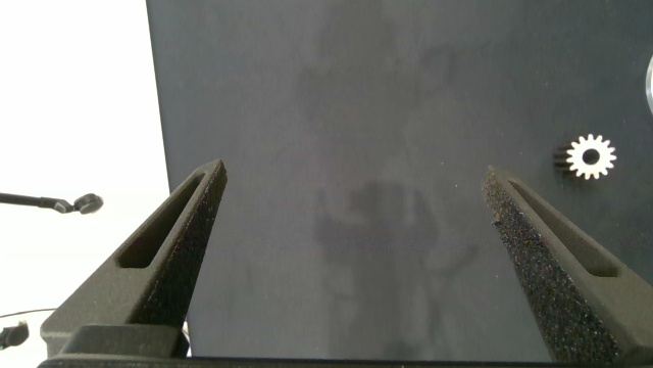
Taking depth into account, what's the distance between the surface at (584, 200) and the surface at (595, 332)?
33.8 cm
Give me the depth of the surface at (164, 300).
7.8 cm
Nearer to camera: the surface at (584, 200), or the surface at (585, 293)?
the surface at (585, 293)
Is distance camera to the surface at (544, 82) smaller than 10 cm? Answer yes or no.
no
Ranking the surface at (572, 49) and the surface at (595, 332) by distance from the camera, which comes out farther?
the surface at (572, 49)
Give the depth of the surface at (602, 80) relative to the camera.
33.2 cm
